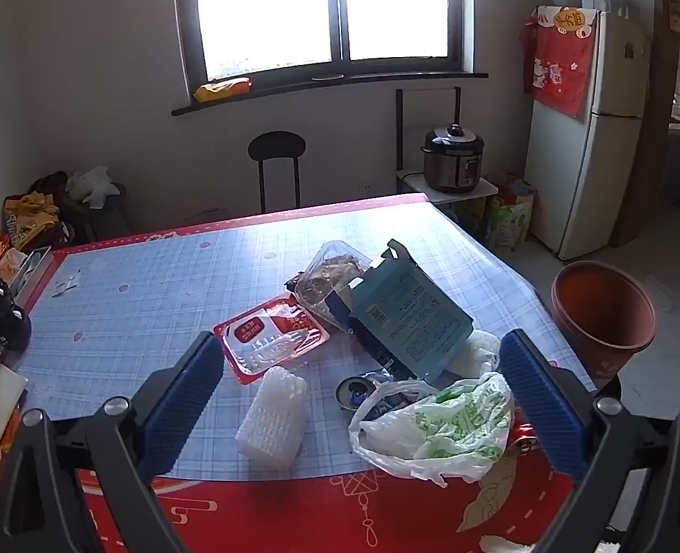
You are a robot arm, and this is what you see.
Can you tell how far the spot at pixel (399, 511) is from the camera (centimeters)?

Close to 32.7 cm.

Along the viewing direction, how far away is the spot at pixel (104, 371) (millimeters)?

That's 499 mm.

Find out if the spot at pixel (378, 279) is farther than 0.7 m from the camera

Nope

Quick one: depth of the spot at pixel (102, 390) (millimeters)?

About 469 mm.

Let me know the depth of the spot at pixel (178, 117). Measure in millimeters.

Looks like 1269 mm.

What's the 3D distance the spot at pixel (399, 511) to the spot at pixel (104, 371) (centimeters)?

I'd say 52.4 cm.

